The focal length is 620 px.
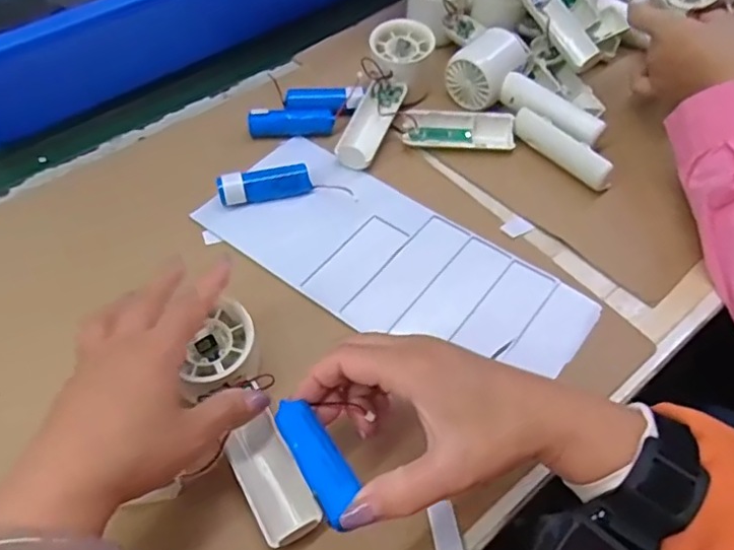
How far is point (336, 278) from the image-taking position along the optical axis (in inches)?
18.07

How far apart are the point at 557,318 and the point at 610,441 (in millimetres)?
145

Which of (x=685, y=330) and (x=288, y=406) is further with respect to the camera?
(x=685, y=330)

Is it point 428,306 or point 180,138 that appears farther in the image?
point 180,138

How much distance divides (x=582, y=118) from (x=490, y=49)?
3.97 inches

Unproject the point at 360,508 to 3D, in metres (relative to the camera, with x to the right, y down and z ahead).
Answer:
(-0.003, 0.105, 0.278)

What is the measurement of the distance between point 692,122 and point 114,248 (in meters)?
0.46

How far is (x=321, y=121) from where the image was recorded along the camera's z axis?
1.772 ft

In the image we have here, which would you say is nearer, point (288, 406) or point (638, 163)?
point (288, 406)

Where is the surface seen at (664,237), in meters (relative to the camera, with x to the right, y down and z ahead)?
(0.237, -0.029, 0.495)

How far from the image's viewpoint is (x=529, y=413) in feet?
1.01

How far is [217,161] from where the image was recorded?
0.55m

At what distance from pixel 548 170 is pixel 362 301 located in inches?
8.26

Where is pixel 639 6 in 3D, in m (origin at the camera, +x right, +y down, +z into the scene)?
(0.228, -0.225, 0.522)

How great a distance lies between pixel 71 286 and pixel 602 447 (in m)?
0.39

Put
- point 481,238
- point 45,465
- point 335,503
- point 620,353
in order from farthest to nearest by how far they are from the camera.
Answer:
point 481,238 > point 620,353 > point 335,503 > point 45,465

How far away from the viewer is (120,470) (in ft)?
0.87

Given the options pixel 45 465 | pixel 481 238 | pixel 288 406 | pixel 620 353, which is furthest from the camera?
pixel 481 238

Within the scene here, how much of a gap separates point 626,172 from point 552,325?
0.18 m

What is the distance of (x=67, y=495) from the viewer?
245 mm

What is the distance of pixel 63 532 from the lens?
239mm

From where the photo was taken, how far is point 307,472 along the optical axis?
0.30 metres

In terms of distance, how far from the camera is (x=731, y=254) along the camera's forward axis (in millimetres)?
435
